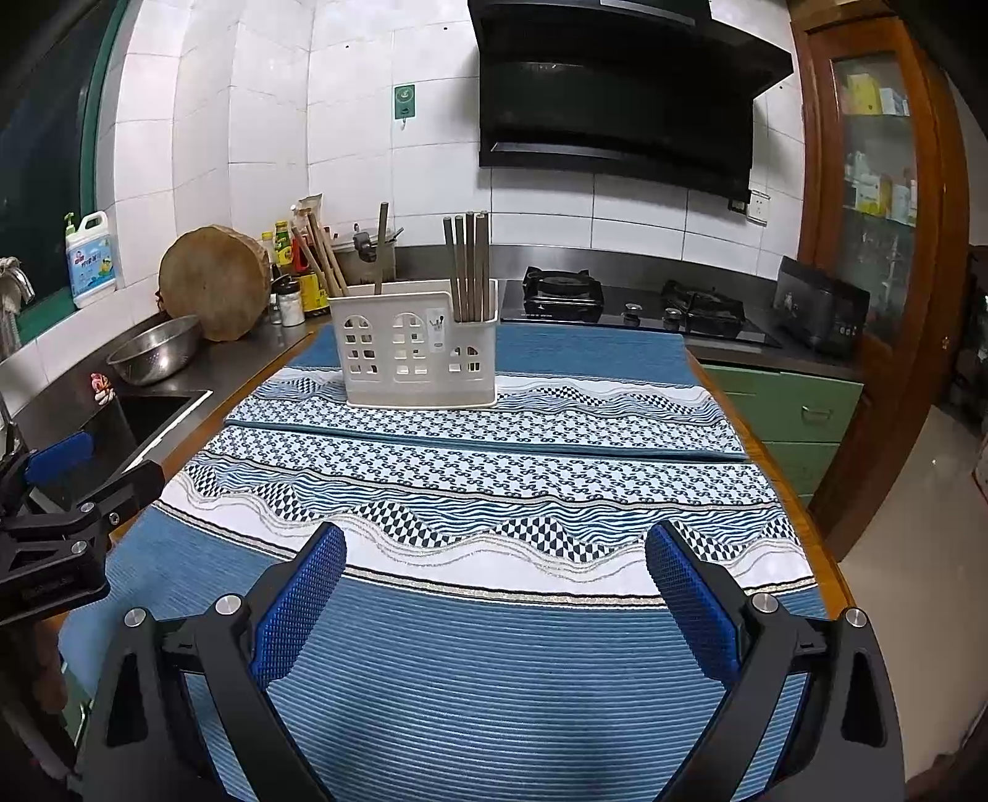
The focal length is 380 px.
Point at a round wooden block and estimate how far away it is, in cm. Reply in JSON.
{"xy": [214, 274], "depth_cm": 68.6}
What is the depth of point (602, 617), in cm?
23.2
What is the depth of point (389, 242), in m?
1.040
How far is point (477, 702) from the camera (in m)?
0.183
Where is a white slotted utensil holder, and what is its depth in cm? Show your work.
Location: (406, 355)
Opposite edges: (413, 281), (416, 408)
Apparent size = sqrt((416 - 413)^2 + (408 - 281)^2) = 127 px
Real size: about 15.5 cm
Depth = focal length * real size / apparent size = 380 * 15.5 / 127 = 46.4 cm
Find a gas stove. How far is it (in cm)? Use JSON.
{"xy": [547, 296], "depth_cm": 94.2}
